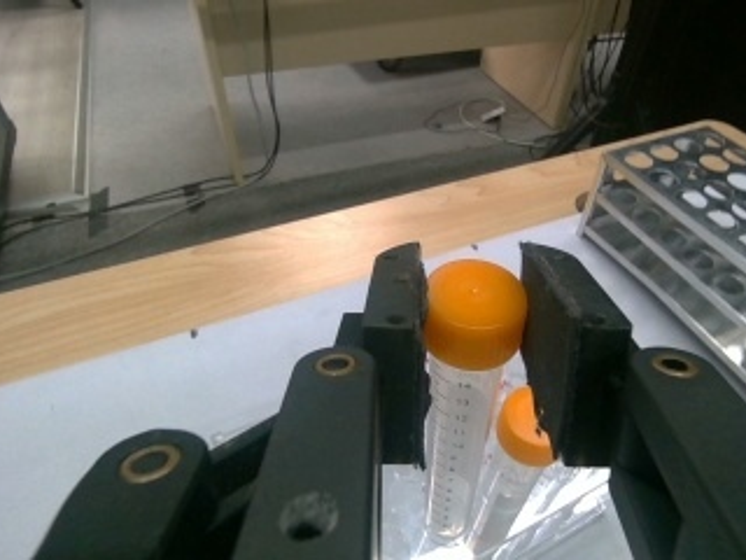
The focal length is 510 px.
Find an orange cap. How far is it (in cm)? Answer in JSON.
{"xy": [476, 318], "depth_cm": 9.7}
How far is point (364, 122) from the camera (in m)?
1.907
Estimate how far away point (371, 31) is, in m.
1.400
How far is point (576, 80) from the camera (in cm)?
178.6
